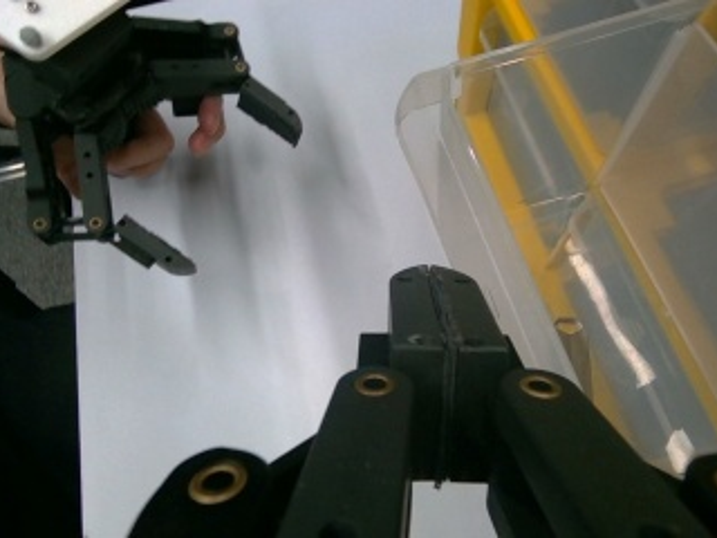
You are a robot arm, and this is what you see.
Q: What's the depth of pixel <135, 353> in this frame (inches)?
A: ~12 in
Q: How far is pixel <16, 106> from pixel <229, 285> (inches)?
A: ~6 in
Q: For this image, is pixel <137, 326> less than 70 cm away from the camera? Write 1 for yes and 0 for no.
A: 1
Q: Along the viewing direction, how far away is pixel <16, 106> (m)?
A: ~0.22 m
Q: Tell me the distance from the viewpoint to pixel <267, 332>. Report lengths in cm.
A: ~31 cm
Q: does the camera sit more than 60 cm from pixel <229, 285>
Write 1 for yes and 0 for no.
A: 0
